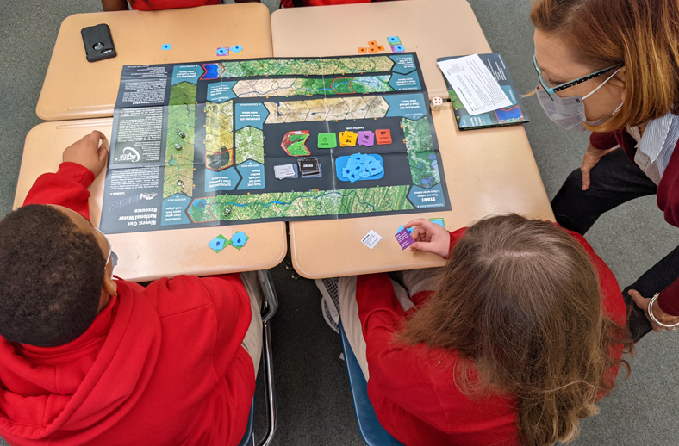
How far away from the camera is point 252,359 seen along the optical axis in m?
1.17

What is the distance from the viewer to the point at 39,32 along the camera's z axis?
2.45 m

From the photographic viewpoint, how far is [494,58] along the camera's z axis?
5.02 ft

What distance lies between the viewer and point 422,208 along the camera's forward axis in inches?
49.0

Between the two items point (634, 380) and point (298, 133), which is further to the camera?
point (634, 380)

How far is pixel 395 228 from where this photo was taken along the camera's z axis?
3.98ft

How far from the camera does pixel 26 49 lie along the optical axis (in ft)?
7.86

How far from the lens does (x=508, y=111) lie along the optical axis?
141 centimetres

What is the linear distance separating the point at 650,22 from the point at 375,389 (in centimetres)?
98

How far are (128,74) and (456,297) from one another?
130cm

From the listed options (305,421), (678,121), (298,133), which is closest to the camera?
(678,121)

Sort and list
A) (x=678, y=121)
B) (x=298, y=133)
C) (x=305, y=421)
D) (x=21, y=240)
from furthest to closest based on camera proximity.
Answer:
(x=305, y=421) → (x=298, y=133) → (x=678, y=121) → (x=21, y=240)

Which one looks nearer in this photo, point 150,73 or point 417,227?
point 417,227

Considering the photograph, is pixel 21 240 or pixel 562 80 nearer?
pixel 21 240

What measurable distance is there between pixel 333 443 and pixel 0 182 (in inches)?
79.2

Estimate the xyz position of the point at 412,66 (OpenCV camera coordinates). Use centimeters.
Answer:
(26, -57, 150)

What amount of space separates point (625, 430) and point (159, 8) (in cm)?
243

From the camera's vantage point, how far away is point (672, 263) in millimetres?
1422

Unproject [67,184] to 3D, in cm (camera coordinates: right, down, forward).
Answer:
(-75, -11, 114)

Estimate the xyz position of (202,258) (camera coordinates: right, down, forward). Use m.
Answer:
(-0.38, 0.10, 1.15)

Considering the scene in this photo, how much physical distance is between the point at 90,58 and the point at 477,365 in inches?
60.9

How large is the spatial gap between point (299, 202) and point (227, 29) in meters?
0.78

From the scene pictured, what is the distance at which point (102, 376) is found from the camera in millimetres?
773
